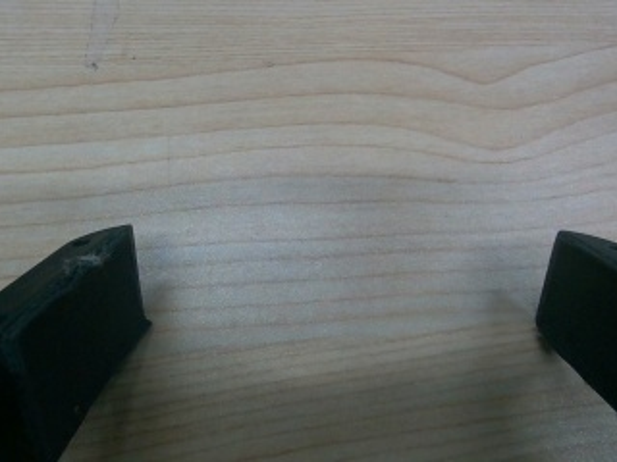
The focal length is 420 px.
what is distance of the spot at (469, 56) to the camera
135 mm from the camera.

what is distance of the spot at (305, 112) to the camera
124 mm from the camera.

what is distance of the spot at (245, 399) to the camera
91 mm from the camera.

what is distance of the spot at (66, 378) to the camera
64 mm from the camera.

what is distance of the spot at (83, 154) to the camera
117 mm from the camera.

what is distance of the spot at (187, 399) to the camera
91 mm from the camera.

